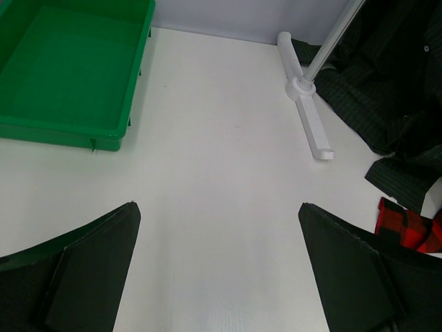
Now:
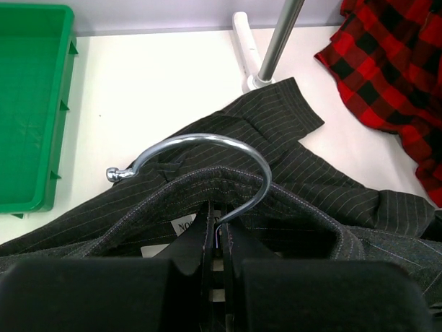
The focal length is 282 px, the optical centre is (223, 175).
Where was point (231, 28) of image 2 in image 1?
[275, 44]
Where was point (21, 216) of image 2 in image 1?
[93, 148]
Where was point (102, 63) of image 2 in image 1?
[169, 49]
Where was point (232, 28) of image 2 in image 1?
[276, 44]
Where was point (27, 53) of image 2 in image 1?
[106, 30]
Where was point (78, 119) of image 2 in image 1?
[146, 86]
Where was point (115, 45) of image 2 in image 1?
[180, 39]
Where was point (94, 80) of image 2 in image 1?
[162, 60]
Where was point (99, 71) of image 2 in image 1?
[166, 54]
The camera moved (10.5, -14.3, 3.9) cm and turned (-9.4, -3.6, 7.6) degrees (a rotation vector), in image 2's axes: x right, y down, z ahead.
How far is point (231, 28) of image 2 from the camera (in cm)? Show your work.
Same point in image 1: (275, 44)
Lens distortion: small
Corrected for the turn = (275, 44) rotated by (9.4, 3.6, -7.6) degrees = (277, -27)
Parallax in y = -27 - 28 = -55 px
Pixels from centre = -27 - 175 = -202 px
Depth = (focal length * move down - pixels from centre * move ahead) / parallax = (282 * (-14.3) - (-202) * 3.9) / (-55) = (-4032.6 - (-787.8)) / (-55) = -3244.8 / (-55) = 59.0 cm
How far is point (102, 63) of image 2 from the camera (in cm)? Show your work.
Same point in image 1: (169, 49)
Lens distortion: small
Corrected for the turn = (169, 49) rotated by (9.4, 3.6, -7.6) degrees = (163, -1)
Parallax in y = -1 - 63 = -64 px
Pixels from centre = -1 - 175 = -176 px
Depth = (focal length * move down - pixels from centre * move ahead) / parallax = (282 * (-14.3) - (-176) * 3.9) / (-64) = (-4032.6 - (-686.4)) / (-64) = -3346.2 / (-64) = 52.3 cm
